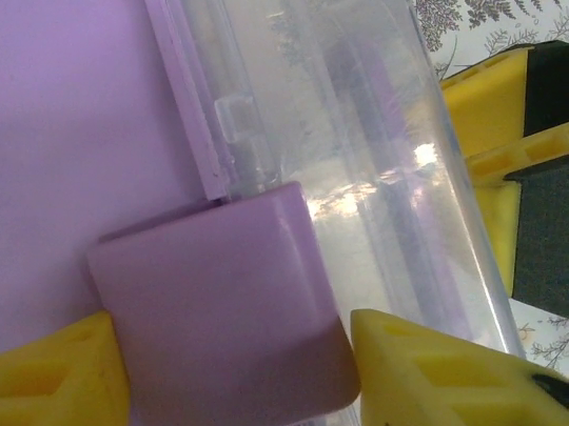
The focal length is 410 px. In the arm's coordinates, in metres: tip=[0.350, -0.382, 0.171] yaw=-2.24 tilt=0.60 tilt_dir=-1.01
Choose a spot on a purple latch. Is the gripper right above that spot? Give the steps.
Purple latch: pixel (212, 289)
Where the gripper would land: (243, 333)
Offset right in the picture ≈ -0.009 m
Offset up in the picture ≈ 0.011 m
Picture right, in the arm's axes = (cos(yaw), sin(yaw)) = (cos(-2.24), sin(-2.24)) = (-0.620, -0.784)
Picture up, in the arm's axes = (-sin(yaw), cos(yaw)) = (0.784, -0.620)
Move = offset right · picture right + offset up · picture up = -0.009 · (-0.620, -0.784) + 0.011 · (0.784, -0.620) = (0.014, 0.000) m
New position = tip + move = (0.350, -0.382) + (0.014, 0.000) = (0.364, -0.382) m
Distance to move = √(0.014² + 0.000²) = 0.014 m
Lined up (within 0.02 m)? 0.014 < 0.02, so yes
